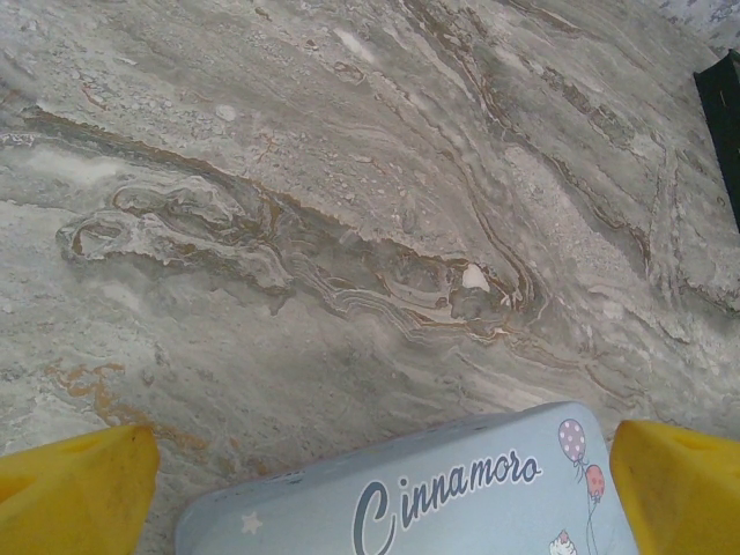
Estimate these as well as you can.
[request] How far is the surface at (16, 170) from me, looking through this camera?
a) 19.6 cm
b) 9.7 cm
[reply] a) 19.6 cm
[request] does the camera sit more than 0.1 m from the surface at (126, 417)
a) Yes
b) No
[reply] a) Yes
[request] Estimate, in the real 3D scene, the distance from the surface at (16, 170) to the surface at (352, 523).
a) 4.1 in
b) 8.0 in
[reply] b) 8.0 in
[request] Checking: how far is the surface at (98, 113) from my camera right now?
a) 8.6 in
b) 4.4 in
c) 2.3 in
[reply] a) 8.6 in
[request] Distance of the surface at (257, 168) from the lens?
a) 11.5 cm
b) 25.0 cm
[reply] b) 25.0 cm
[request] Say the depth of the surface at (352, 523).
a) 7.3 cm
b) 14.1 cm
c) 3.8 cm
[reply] b) 14.1 cm
